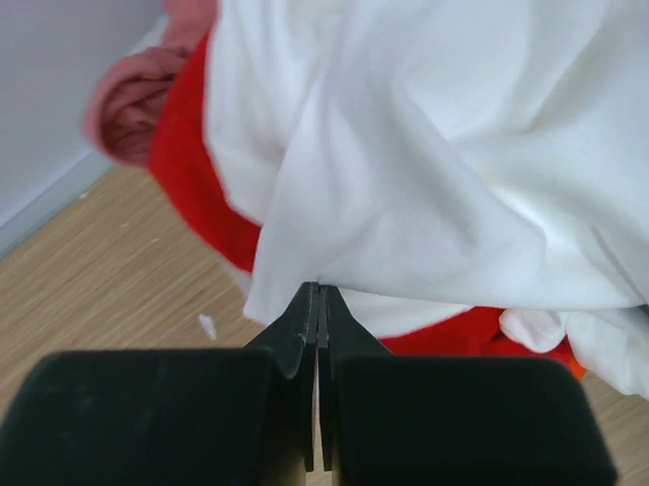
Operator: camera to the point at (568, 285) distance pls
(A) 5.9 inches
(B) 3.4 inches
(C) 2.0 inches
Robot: A
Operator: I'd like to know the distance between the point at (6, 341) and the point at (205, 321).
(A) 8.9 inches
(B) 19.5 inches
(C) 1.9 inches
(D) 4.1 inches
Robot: A
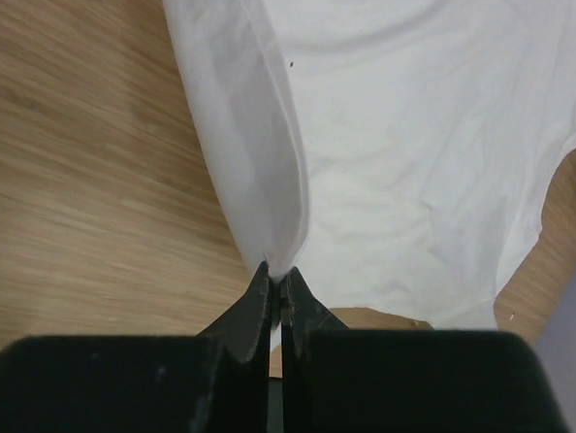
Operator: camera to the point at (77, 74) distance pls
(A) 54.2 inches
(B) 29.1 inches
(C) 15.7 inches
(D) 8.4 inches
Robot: D
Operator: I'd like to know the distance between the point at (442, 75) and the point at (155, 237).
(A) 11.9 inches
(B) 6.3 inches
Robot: A
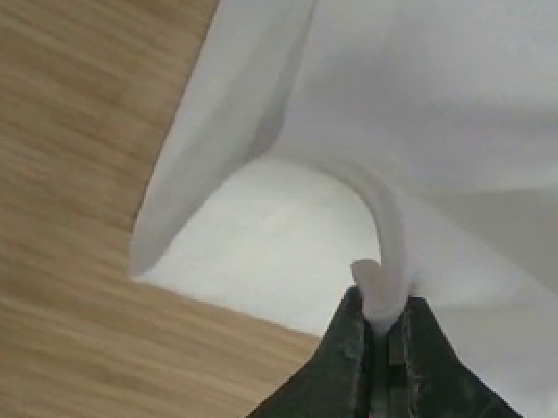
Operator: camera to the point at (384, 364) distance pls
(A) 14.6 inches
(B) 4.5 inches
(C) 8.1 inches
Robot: B
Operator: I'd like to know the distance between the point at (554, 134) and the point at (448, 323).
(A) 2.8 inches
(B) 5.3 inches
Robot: A
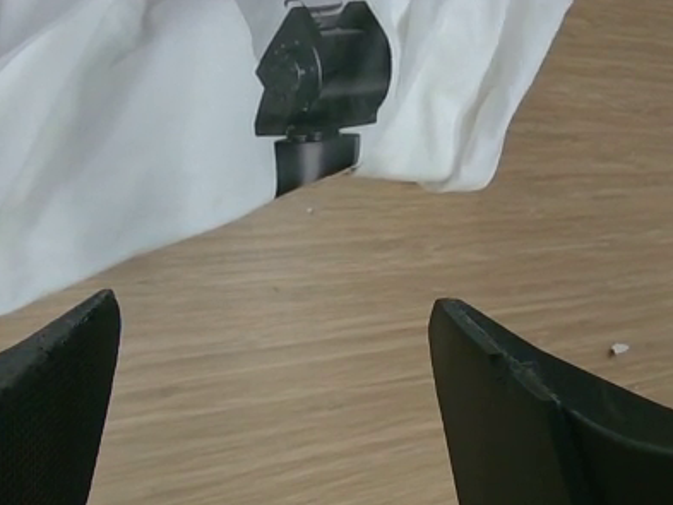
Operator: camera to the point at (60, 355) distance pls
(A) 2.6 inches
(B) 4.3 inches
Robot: B
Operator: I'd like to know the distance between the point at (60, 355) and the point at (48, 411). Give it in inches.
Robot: 0.4 inches
